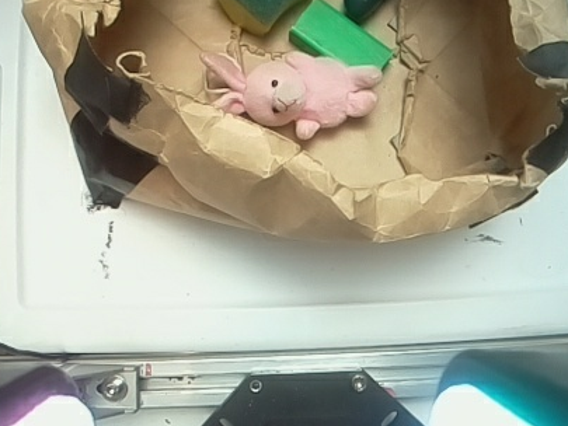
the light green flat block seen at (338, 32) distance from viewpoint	30 cm.
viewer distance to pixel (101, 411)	29 cm.
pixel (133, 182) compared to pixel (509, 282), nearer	Pixel (133, 182).
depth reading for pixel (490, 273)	30 cm.
